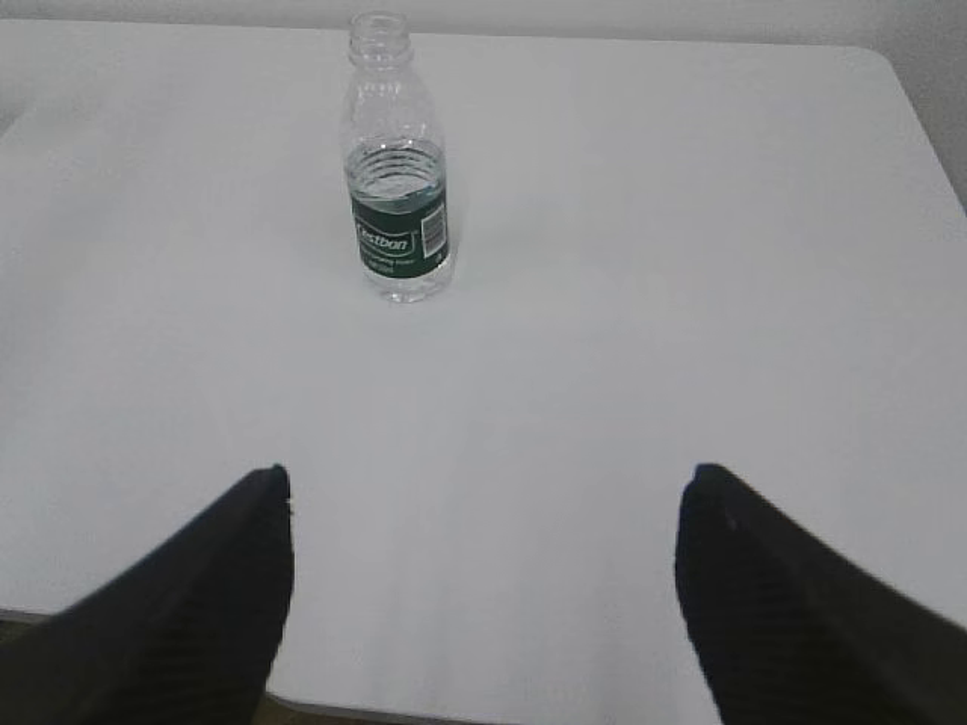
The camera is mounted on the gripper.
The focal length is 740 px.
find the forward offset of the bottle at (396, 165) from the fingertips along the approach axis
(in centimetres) 30.9 centimetres
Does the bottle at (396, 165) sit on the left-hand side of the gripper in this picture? Yes
